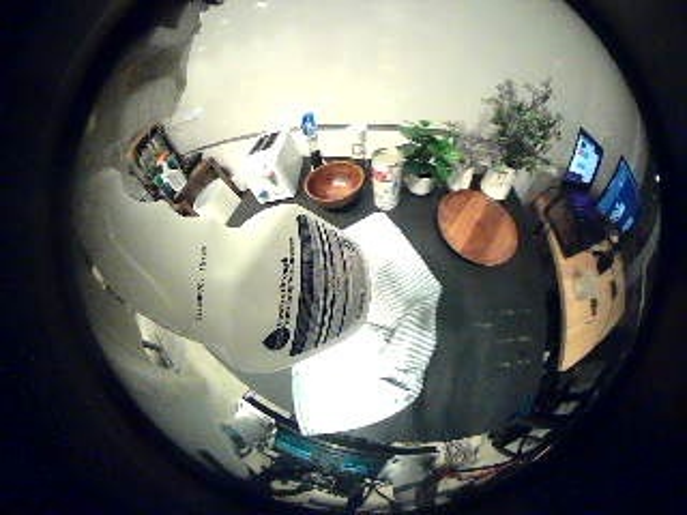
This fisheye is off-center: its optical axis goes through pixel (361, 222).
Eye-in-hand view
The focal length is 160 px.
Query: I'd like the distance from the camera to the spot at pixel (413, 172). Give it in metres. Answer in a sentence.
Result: The spot at pixel (413, 172) appears at a camera distance of 0.426 m.
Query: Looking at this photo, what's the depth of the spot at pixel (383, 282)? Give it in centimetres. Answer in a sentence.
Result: The camera sees the spot at pixel (383, 282) at a depth of 36.2 cm.
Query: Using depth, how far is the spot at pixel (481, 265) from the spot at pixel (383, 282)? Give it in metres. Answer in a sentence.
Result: The distance separating the spot at pixel (481, 265) and the spot at pixel (383, 282) is roughly 0.276 m.
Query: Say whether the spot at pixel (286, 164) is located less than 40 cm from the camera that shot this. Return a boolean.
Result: false
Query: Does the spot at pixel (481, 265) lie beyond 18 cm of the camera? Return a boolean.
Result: true
